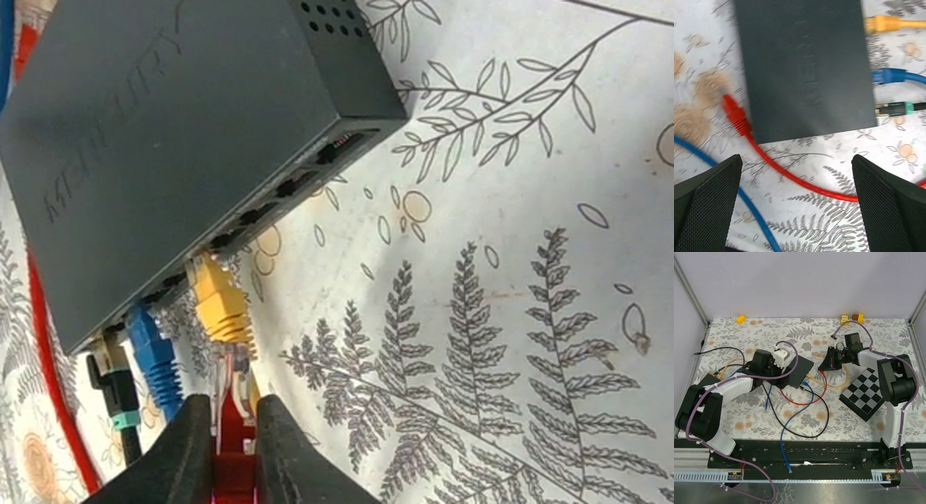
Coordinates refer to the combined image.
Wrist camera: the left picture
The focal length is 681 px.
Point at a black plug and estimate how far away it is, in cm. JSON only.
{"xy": [113, 388], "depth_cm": 25.1}
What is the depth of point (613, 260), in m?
0.129
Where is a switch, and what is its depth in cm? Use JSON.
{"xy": [195, 98], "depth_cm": 17.5}
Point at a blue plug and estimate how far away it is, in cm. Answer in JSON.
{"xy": [152, 357], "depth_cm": 23.0}
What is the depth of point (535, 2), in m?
0.132
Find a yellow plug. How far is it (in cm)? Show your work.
Location: (221, 305)
Endpoints: (195, 307), (245, 297)
Span in the image = √((245 − 195)² + (307 − 297)²) = 51 px
Physical span ≈ 1.6 cm
Distance from the camera = focal length × physical span ÷ span in the image = 681 × 1.6 ÷ 51 = 21.4 cm
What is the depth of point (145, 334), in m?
0.231
